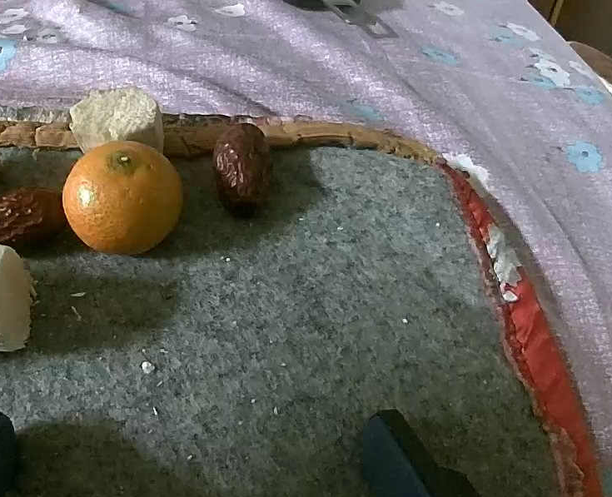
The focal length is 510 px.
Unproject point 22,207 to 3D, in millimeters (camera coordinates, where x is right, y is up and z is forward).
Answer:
(-80, 13, 131)

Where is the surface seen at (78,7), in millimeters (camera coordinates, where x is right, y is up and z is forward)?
(-117, 136, 240)

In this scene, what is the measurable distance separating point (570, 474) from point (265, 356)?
9.2cm

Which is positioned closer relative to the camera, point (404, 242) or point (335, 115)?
point (404, 242)

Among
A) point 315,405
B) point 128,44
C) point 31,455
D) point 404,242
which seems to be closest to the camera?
point 31,455

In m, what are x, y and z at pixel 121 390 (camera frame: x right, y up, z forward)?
(-0.044, -0.034, 0.114)

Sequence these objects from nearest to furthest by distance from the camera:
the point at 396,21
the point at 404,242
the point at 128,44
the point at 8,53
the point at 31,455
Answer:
the point at 31,455 < the point at 404,242 < the point at 8,53 < the point at 128,44 < the point at 396,21

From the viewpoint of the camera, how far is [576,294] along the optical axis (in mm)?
168

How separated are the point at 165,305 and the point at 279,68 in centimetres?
14.1

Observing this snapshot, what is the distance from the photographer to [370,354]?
0.438 ft

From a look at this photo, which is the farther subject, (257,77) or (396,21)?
(396,21)

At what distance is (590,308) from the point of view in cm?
16.5

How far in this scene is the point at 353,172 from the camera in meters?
0.168

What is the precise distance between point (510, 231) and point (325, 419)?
0.106m

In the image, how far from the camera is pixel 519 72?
0.932 feet

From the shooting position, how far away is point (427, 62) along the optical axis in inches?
10.53

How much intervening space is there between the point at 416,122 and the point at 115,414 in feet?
0.561

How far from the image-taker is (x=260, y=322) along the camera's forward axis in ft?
0.440

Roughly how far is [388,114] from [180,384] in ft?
0.511

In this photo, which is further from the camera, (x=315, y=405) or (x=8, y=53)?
(x=8, y=53)

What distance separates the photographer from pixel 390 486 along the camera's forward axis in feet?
0.317

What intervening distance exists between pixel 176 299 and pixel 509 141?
177mm

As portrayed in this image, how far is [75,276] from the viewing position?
5.23 inches
